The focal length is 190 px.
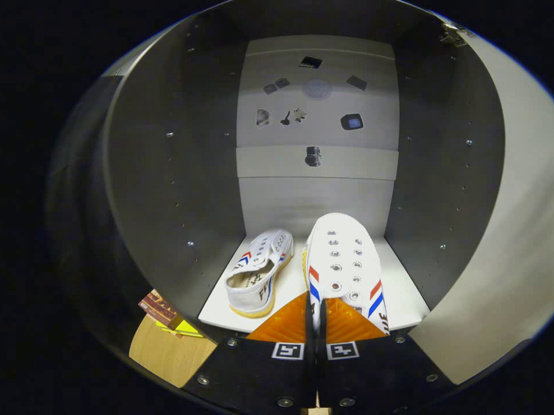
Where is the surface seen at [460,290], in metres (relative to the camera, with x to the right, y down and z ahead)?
(0.183, 0.100, 0.106)

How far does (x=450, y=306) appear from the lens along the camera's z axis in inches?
4.38

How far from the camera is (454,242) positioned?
141 mm

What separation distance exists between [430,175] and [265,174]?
300 mm

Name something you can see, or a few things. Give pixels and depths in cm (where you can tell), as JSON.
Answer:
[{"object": "matching sneaker", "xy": [259, 271], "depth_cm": 25.7}, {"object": "wooden floor", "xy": [170, 352]}, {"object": "brown patterned box", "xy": [158, 308]}, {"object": "white canvas sneaker", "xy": [344, 267]}, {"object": "grey cabinet", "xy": [173, 190], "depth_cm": 20.3}]

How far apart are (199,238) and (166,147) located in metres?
0.148

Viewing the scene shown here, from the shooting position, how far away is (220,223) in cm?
32.0

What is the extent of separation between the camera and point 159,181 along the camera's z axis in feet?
0.582

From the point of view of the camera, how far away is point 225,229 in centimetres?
34.1

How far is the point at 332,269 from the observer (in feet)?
0.457

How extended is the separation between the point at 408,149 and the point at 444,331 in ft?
1.110

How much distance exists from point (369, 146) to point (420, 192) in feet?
0.500

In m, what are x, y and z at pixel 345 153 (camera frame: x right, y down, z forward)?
(0.130, -0.124, 0.337)

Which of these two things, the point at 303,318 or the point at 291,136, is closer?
the point at 303,318

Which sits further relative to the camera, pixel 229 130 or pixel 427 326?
pixel 229 130

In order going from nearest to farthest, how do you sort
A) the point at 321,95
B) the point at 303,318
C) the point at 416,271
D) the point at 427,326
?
the point at 303,318, the point at 427,326, the point at 416,271, the point at 321,95

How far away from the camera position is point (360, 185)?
353 millimetres

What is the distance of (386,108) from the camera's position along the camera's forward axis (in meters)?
0.287
